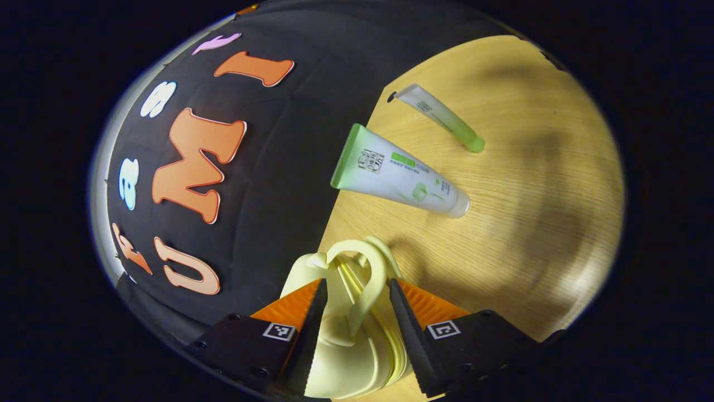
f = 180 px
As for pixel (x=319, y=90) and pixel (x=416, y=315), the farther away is pixel (x=319, y=90).
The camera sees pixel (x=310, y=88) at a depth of 0.52 m.
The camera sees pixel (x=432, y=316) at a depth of 0.08 m.
